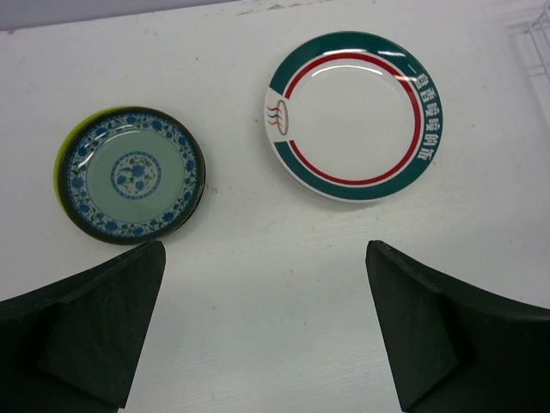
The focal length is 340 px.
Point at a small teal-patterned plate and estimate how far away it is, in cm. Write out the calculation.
Location: (131, 175)
Opposite edges: (59, 198), (201, 151)
Size in pixels = √((201 - 59)² + (198 - 151)²) = 150 px
Real size ≈ 15.1 cm
Depth = focal length × real size / size in pixels = 340 × 15.1 / 150 = 34.2 cm
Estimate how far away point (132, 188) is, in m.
0.357
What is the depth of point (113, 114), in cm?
36.1
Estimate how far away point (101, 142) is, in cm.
36.0
